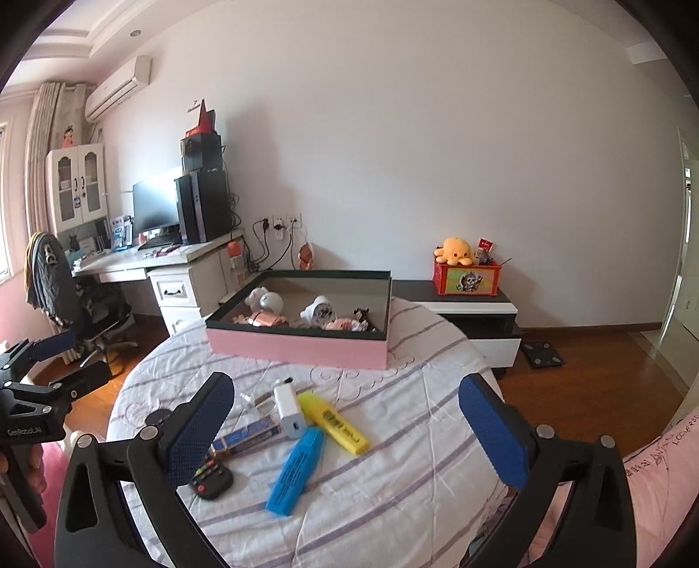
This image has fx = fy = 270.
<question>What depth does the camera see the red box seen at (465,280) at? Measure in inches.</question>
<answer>48.7 inches</answer>
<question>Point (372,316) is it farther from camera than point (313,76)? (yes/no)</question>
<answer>no</answer>
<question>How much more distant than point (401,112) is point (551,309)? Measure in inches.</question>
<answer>11.6 inches</answer>
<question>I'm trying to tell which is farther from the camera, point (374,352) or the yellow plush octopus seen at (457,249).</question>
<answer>the yellow plush octopus seen at (457,249)</answer>
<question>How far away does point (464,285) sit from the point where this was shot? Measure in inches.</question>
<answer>49.1 inches</answer>
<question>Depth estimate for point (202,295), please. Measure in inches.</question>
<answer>45.3 inches</answer>
